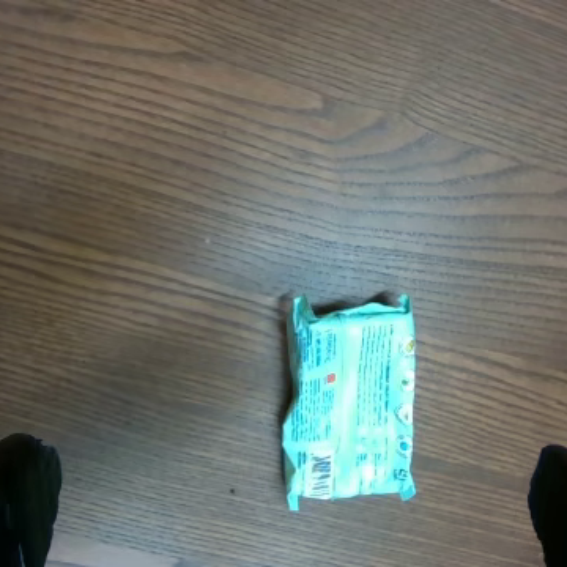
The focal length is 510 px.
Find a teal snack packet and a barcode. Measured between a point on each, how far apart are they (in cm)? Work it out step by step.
Teal snack packet: pixel (347, 426), depth ≈ 28.8 cm
Barcode: pixel (320, 462), depth ≈ 29.0 cm
Difference across the image ≈ 2.6 cm
Depth difference = 29.0 - 28.8 = 0.2 cm
Total distance = sqrt(difference across the image^2 + depth difference^2) = sqrt(2.6^2 + 0.2^2) = 2.6 cm
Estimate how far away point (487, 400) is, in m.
0.323
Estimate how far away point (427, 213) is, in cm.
31.4
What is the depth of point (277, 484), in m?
0.306
